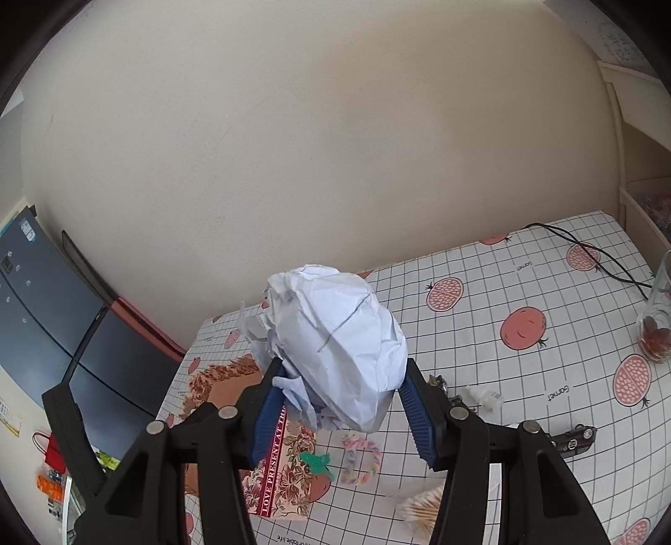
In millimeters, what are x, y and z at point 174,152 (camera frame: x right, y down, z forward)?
(-420, -363, 477)

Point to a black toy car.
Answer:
(575,440)

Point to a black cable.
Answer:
(587, 251)

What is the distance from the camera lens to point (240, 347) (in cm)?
64.3

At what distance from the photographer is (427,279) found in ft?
1.457

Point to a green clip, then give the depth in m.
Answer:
(317, 461), 0.282 m

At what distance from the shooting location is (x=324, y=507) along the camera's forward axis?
0.851 ft

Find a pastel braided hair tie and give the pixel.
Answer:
[361,457]

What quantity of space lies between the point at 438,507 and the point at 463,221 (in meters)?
0.492

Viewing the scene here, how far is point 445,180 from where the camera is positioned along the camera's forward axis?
422mm

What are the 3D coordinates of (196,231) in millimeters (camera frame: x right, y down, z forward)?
(-434, -194, 675)

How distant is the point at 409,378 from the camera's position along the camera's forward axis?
0.103 meters

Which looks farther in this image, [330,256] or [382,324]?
[330,256]

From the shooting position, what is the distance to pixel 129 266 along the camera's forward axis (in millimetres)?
949

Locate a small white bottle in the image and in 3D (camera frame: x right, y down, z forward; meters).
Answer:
(485,396), at (0.164, 0.114, 0.243)

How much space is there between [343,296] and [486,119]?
0.439 meters

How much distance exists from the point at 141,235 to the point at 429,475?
109.5 cm

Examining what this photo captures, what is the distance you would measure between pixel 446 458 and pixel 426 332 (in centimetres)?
32.7

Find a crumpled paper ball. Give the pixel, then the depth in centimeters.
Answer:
(336,344), 9.7 centimeters

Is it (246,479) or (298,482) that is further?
(298,482)

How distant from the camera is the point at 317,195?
1.690 ft

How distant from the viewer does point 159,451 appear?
51 millimetres
